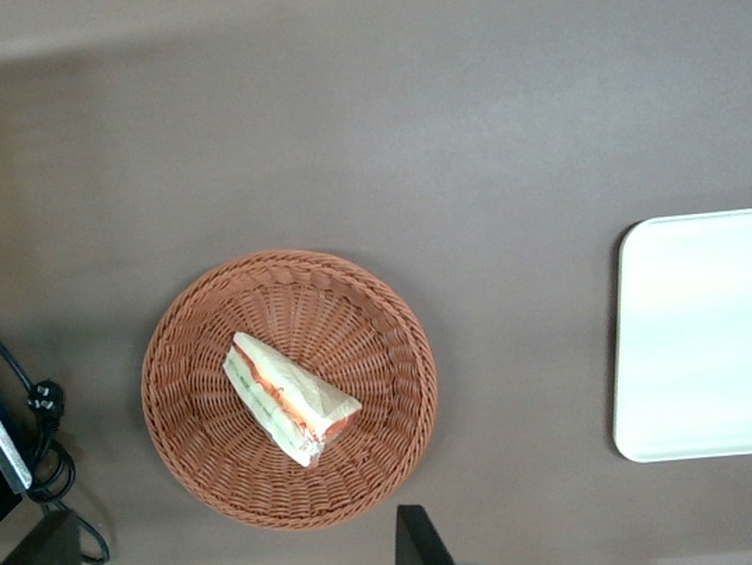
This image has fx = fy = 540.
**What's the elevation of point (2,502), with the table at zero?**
about 2.3 in

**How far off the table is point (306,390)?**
about 3.0 in

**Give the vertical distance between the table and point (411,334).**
about 1.9 in

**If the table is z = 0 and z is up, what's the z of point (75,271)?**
about 0.0 in

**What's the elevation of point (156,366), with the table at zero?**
about 1.7 in

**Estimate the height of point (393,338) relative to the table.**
about 1.2 in

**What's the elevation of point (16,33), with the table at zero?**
about 0.0 in

